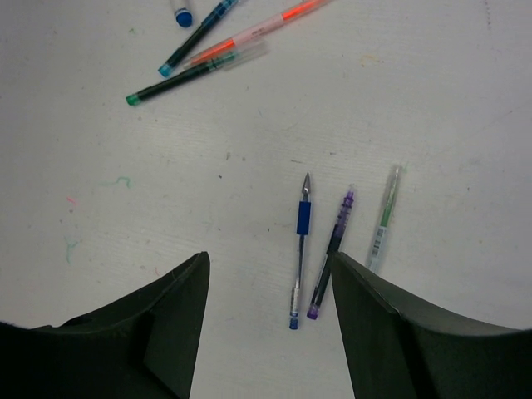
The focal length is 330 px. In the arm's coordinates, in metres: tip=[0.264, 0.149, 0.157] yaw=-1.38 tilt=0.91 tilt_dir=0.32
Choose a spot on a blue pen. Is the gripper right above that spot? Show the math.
Blue pen: at (217, 14)
Where the gripper would land: (297, 228)
Error right in the picture ≈ -0.071 m
Error up in the picture ≈ 0.195 m
Picture right, in the arm's axes = (cos(yaw), sin(yaw)) = (cos(-1.38), sin(-1.38)) = (0.190, -0.982)
Picture up, in the arm's axes = (-sin(yaw), cos(yaw)) = (0.982, 0.190)
Move = error right * picture right + error up * picture up = -0.071 * (0.190, -0.982) + 0.195 * (0.982, 0.190) = (0.178, 0.107) m
Goal = tip + move = (0.264, 0.149) + (0.178, 0.107) = (0.442, 0.256) m
Length of the move = sqrt(0.178^2 + 0.107^2) = 0.208 m
Lined up (within 0.02 m)? 0.208 >= 0.02, so no
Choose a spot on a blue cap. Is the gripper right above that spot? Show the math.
Blue cap: at (184, 17)
Where the gripper would land: (297, 228)
Error right in the picture ≈ -0.102 m
Error up in the picture ≈ 0.194 m
Picture right, in the arm's axes = (cos(yaw), sin(yaw)) = (cos(-1.38), sin(-1.38)) = (0.190, -0.982)
Picture up, in the arm's axes = (-sin(yaw), cos(yaw)) = (0.982, 0.190)
Move = error right * picture right + error up * picture up = -0.102 * (0.190, -0.982) + 0.194 * (0.982, 0.190) = (0.171, 0.137) m
Goal = tip + move = (0.264, 0.149) + (0.171, 0.137) = (0.435, 0.286) m
Length of the move = sqrt(0.171^2 + 0.137^2) = 0.219 m
Lined up (within 0.02 m)? 0.219 >= 0.02, so no
